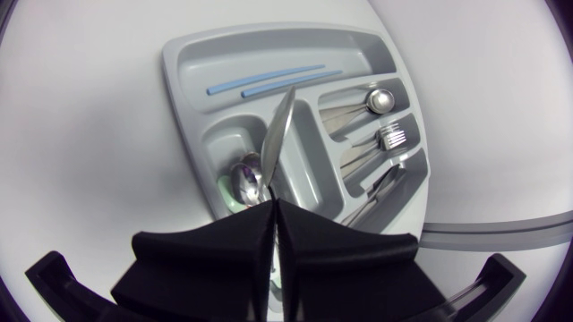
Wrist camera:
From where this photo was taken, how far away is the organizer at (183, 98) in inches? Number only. 5.9
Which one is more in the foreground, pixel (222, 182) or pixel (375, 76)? pixel (222, 182)
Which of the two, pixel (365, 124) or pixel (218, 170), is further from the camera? pixel (365, 124)
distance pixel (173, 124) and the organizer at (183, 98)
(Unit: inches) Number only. 1.4
